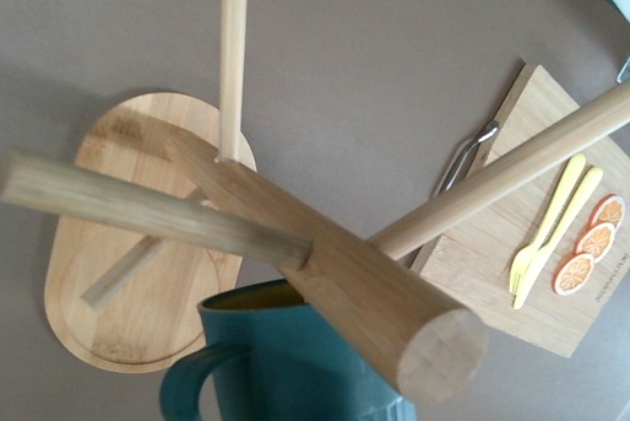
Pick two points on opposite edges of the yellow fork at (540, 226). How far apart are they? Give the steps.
Physical size ≈ 15.5 cm
Opposite edges: (508, 286), (582, 153)
Size in the image = √((582 - 508)² + (286 - 153)²) = 152 px
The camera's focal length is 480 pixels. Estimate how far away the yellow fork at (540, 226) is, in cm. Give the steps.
Depth = focal length × physical size / size in the image = 480 × 15.5 / 152 = 48.9 cm
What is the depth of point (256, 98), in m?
0.350
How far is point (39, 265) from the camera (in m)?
0.333
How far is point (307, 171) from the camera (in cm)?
39.0
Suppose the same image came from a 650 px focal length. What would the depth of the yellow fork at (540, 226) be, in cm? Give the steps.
Depth = focal length × physical size / size in the image = 650 × 15.5 / 152 = 66.3 cm
